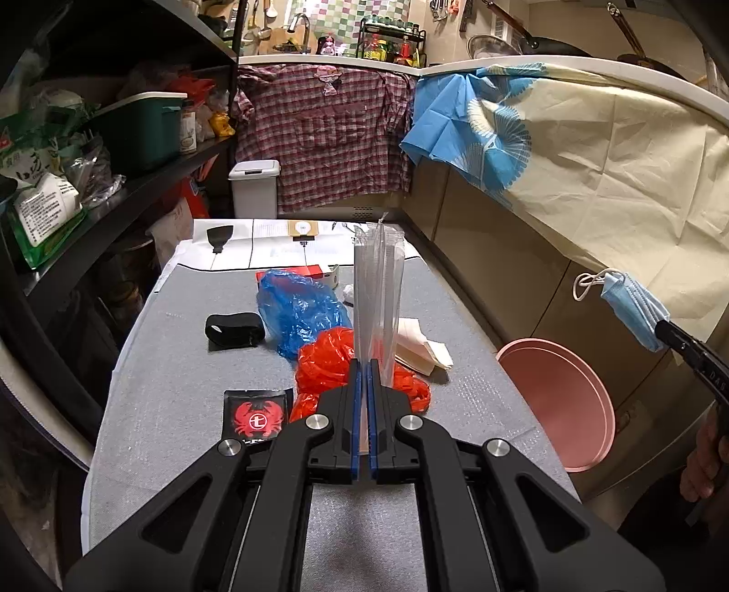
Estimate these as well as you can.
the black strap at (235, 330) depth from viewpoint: 11.3 inches
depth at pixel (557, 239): 17.8 inches
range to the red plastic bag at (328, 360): 8.1 inches
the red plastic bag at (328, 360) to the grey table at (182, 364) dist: 7.3 inches
